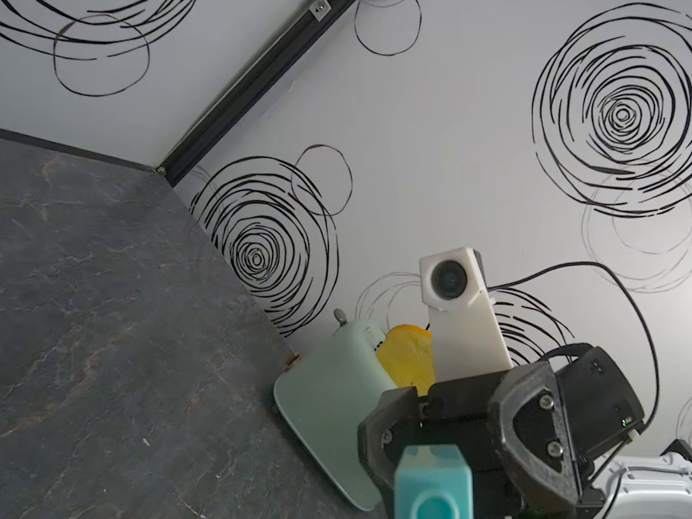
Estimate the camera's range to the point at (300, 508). About 21.3 inches.
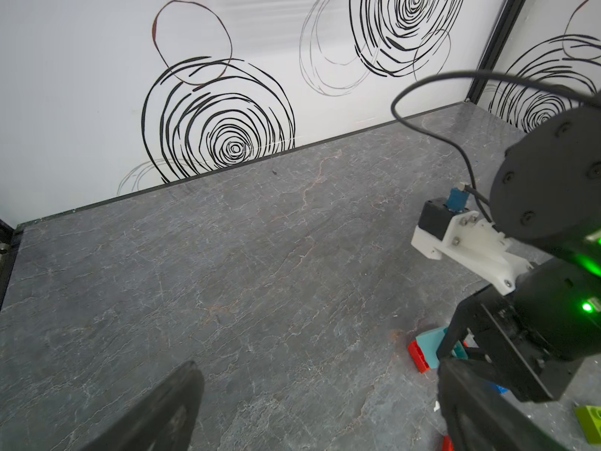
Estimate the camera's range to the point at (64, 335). About 14.0 inches.
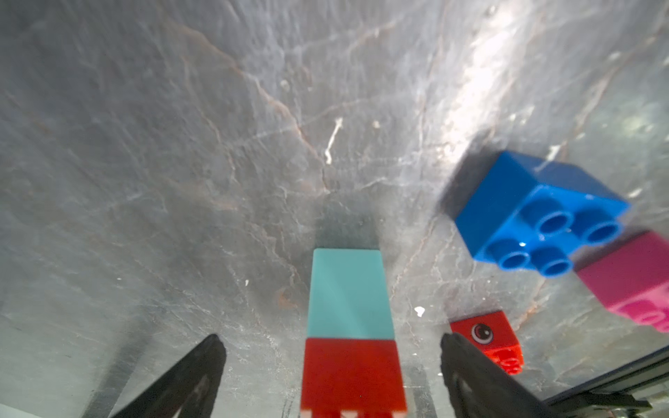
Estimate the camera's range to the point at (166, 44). About 2.4 inches.
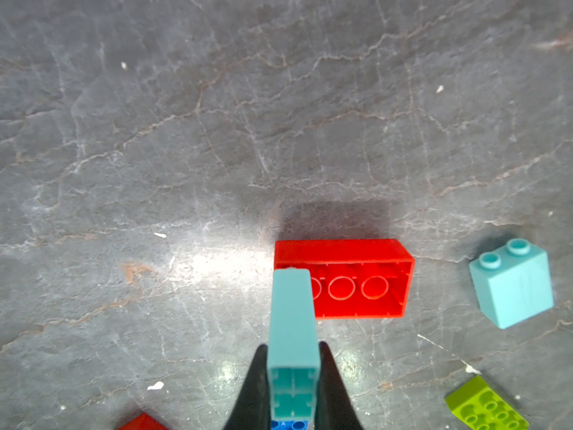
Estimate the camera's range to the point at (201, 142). About 4.4 inches.
